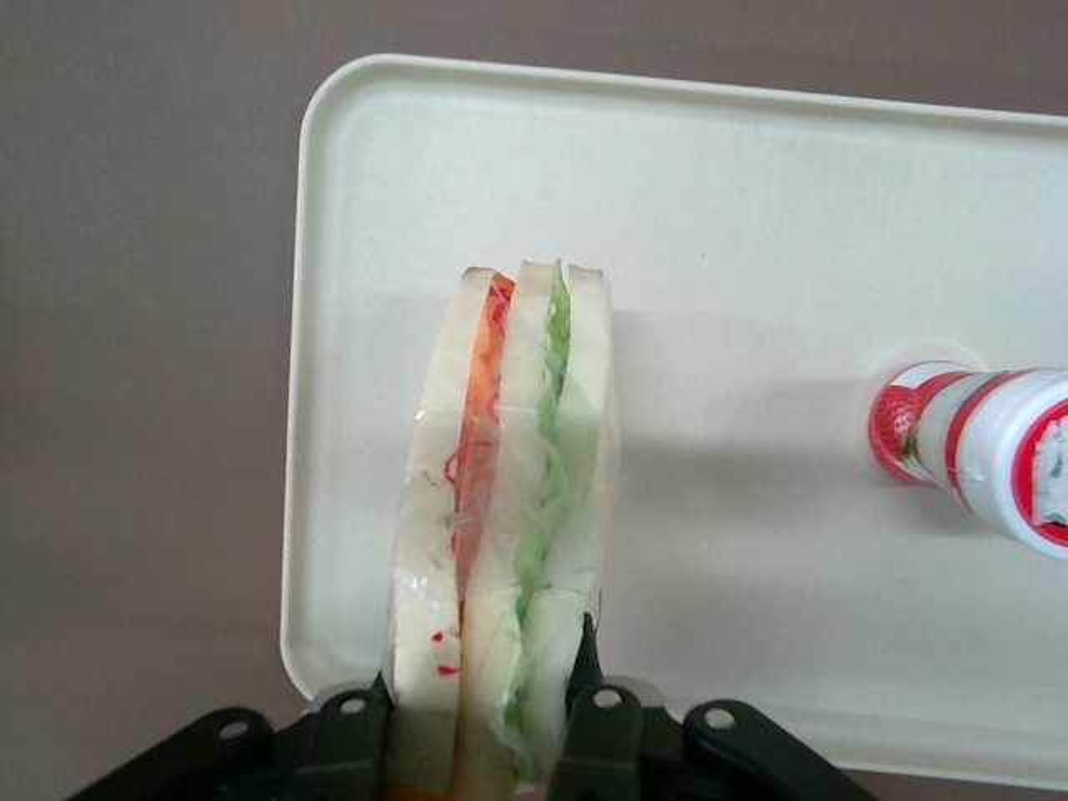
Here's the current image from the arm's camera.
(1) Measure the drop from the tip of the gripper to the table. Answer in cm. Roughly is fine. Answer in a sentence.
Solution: The tool tip's height over the table is 11 cm.
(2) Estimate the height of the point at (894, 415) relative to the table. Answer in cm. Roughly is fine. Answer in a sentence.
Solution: Relative to the table, the height of the point at (894, 415) is 2 cm.
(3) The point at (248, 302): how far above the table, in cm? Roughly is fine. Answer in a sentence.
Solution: The point at (248, 302) is 0 cm above the table.
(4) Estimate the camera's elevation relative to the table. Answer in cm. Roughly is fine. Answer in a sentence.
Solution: The lens's height over the table is 26 cm.
